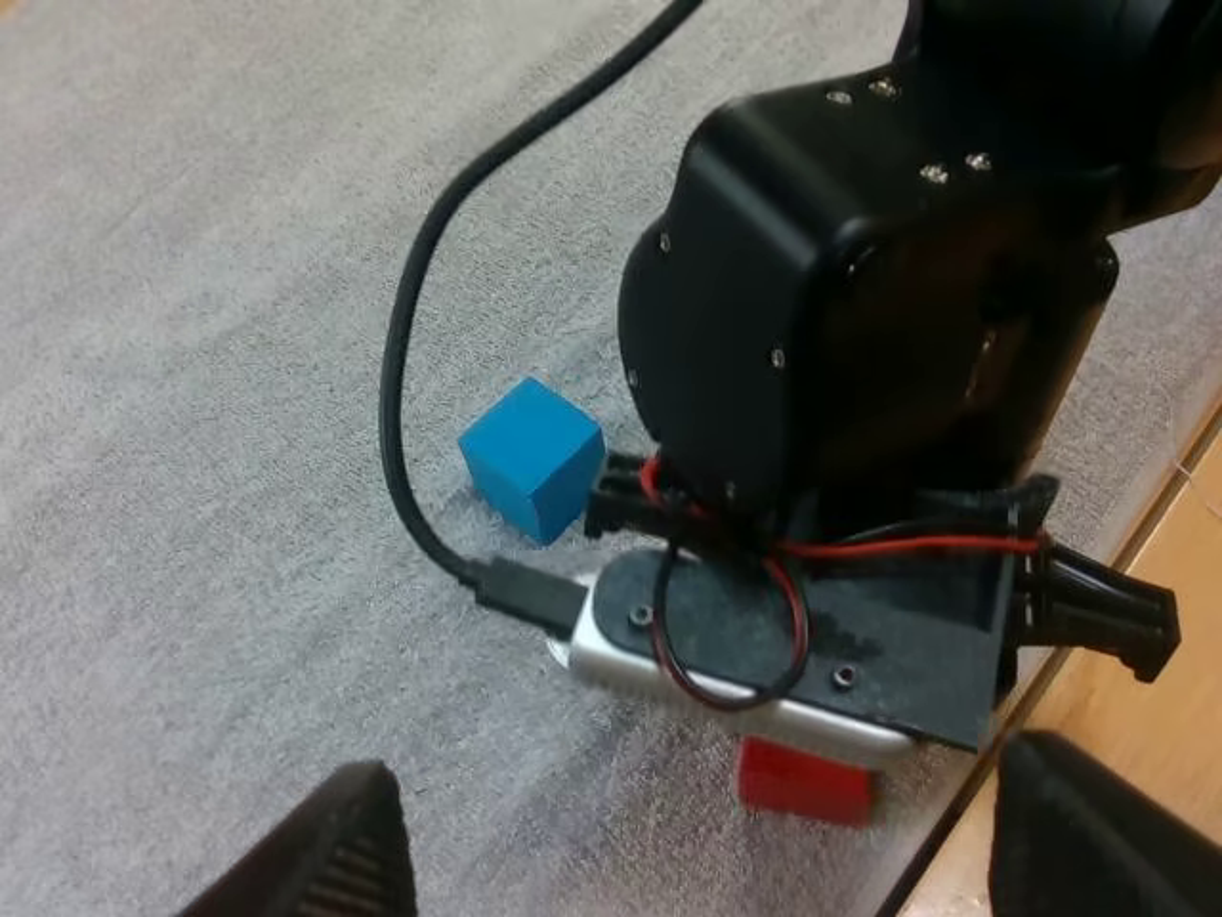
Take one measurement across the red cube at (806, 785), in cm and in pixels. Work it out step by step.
True size ~ 4.2 cm
Edge pixels: (735, 770), (873, 800)
Size in pixels = sqrt((873 - 735)**2 + (800 - 770)**2) = 141 px
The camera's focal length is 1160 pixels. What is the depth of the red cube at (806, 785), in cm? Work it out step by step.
Depth = focal length * true size / size in pixels = 1160 * 4.2 / 141 = 34.6 cm
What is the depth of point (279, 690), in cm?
42.8
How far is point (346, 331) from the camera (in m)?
0.516
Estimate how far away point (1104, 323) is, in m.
0.480
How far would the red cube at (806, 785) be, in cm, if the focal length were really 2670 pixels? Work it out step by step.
Depth = focal length * true size / size in pixels = 2670 * 4.2 / 141 = 79.5 cm
